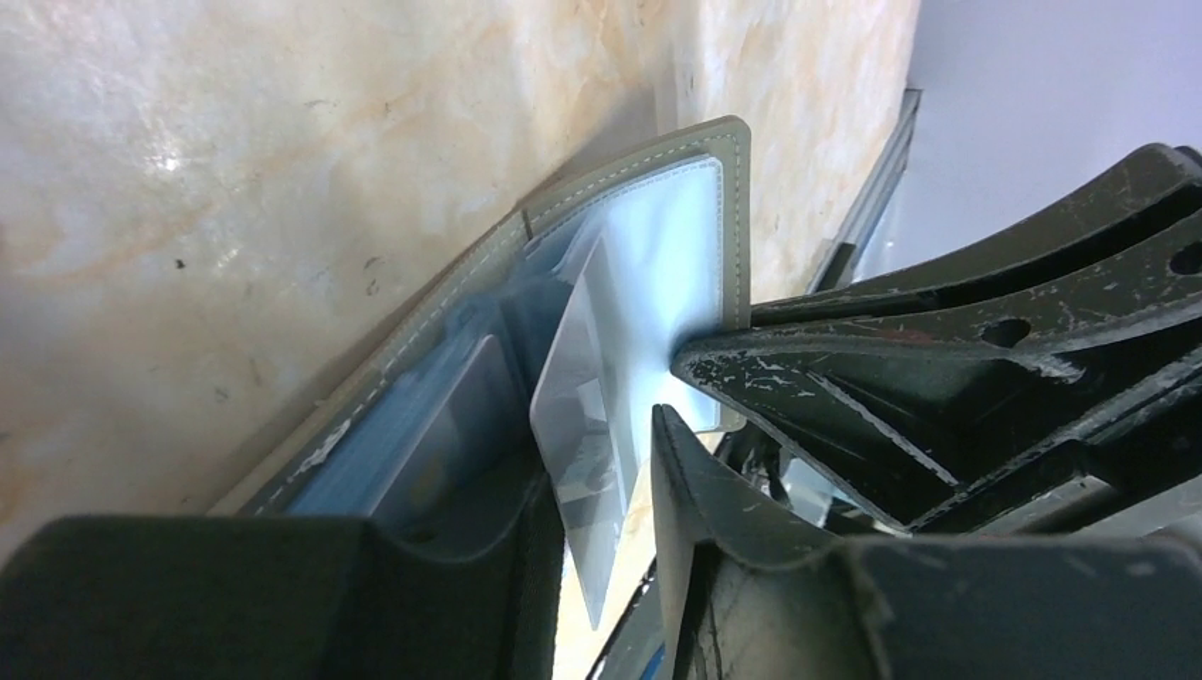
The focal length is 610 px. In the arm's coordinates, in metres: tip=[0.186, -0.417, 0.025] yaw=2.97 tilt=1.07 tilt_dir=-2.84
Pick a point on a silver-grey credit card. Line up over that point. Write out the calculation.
Silver-grey credit card: at (584, 411)
Going straight down, the gripper lands at: (610, 419)
Offset right in the picture ≈ -0.018 m
Offset up in the picture ≈ 0.013 m
Picture right, in the arm's axes = (cos(yaw), sin(yaw)) = (cos(2.97), sin(2.97)) = (-0.985, 0.171)
Picture up, in the arm's axes = (-sin(yaw), cos(yaw)) = (-0.171, -0.985)
Move = offset right × picture right + offset up × picture up = -0.018 × (-0.985, 0.171) + 0.013 × (-0.171, -0.985) = (0.016, -0.016) m
New position = tip + move = (0.186, -0.417) + (0.016, -0.016) = (0.202, -0.433) m
Distance to move = √(0.016² + (-0.016)²) = 0.023 m
Lined up before the move (within 0.02 m)? 0.023 ≥ 0.02, so no
